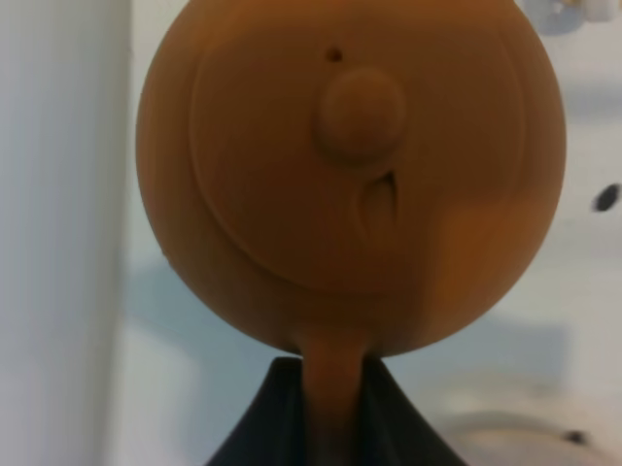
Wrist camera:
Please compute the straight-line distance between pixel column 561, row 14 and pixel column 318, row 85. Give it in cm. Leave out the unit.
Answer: 13.2
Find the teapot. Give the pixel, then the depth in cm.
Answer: column 351, row 174, 9.4 centimeters
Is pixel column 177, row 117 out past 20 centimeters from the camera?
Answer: no
